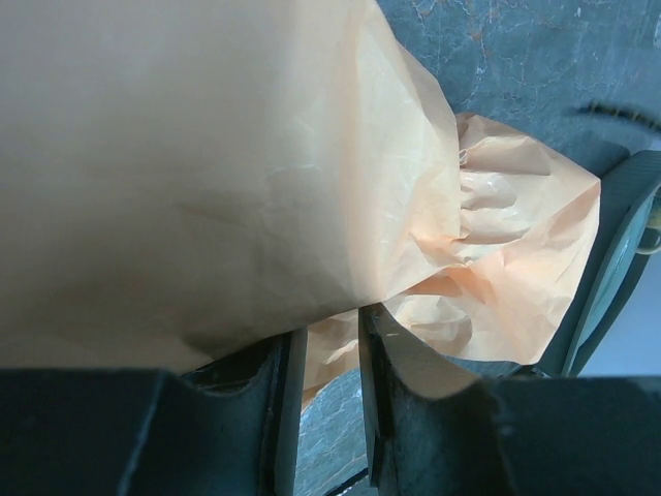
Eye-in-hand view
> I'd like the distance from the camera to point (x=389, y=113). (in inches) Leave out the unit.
5.0
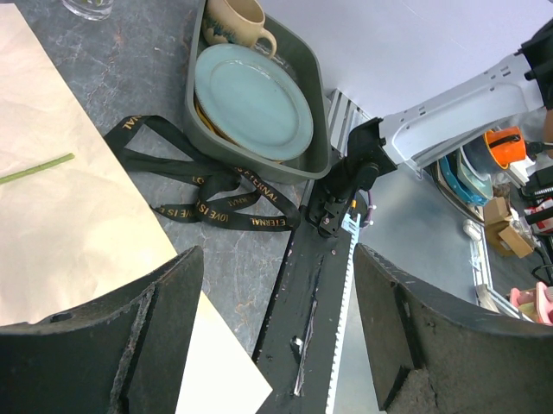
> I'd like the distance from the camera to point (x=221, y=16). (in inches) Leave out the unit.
21.3
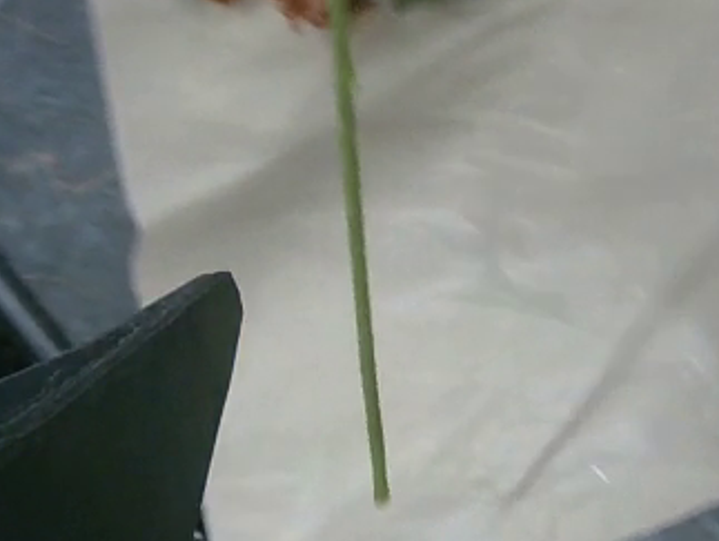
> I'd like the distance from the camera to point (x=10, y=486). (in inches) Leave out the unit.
3.4
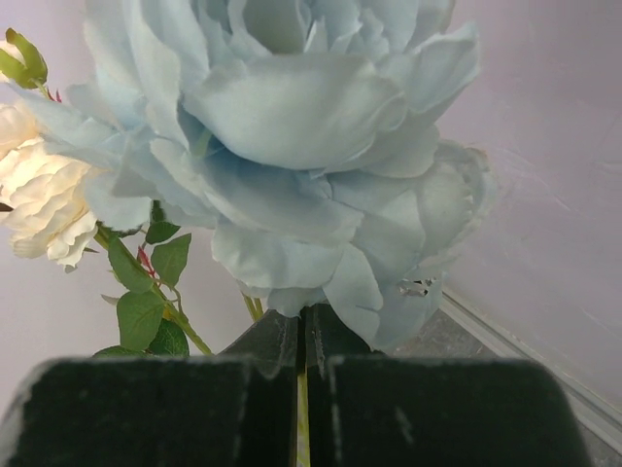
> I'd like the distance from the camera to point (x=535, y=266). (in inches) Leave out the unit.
16.3
